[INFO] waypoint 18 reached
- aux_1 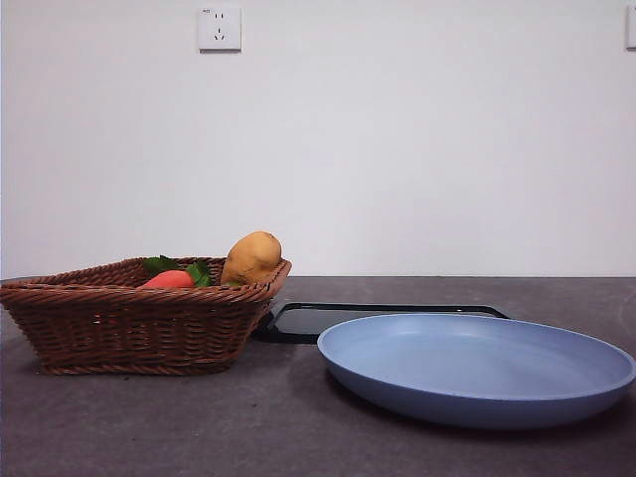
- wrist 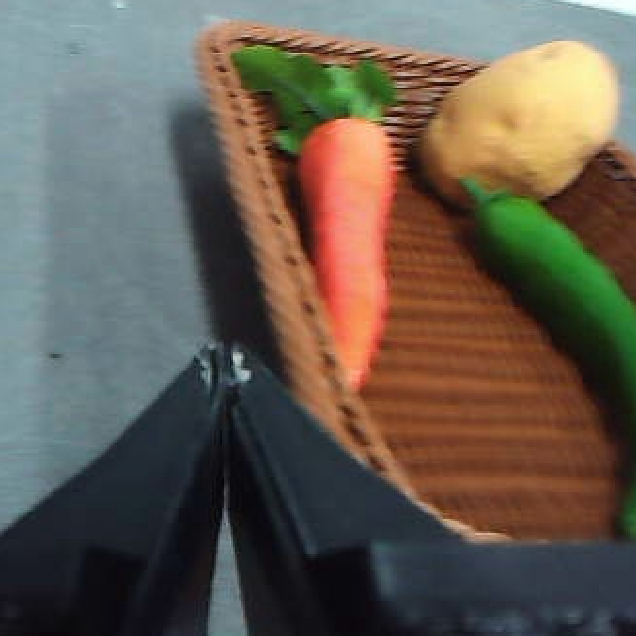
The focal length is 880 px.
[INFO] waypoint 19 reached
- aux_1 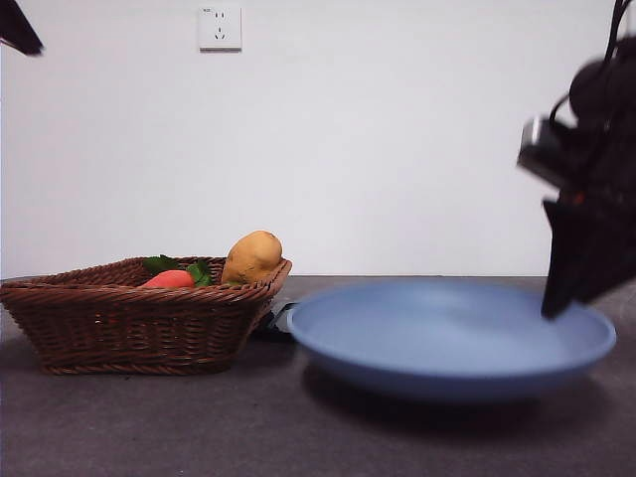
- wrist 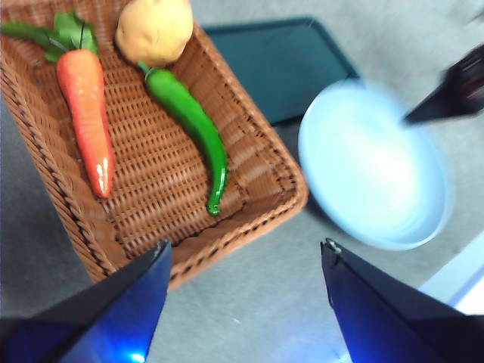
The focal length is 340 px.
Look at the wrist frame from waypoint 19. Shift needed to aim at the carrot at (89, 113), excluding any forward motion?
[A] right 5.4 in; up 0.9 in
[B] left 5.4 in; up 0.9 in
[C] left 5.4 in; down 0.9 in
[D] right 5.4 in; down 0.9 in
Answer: B
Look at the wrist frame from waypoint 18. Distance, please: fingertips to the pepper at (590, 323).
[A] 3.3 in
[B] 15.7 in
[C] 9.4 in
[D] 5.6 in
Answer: C
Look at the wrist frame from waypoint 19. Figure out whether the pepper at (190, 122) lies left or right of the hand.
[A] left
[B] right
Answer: A
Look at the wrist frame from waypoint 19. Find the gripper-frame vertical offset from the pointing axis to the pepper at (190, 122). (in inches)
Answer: up 0.3 in
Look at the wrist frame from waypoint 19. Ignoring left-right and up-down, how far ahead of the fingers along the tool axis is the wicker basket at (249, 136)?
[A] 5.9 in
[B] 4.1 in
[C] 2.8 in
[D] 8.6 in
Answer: D
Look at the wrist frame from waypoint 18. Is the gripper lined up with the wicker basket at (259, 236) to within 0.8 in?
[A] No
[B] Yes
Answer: A
